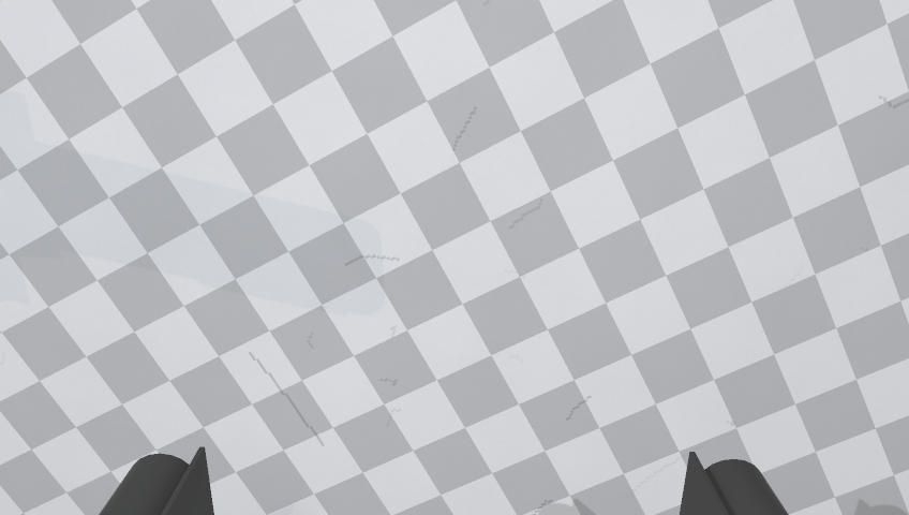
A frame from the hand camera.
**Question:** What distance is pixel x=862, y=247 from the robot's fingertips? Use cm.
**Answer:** 10.2

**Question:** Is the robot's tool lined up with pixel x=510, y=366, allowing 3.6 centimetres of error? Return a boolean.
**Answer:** True

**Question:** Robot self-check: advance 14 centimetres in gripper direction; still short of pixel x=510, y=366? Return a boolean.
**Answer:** False

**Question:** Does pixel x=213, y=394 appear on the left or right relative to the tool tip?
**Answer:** left

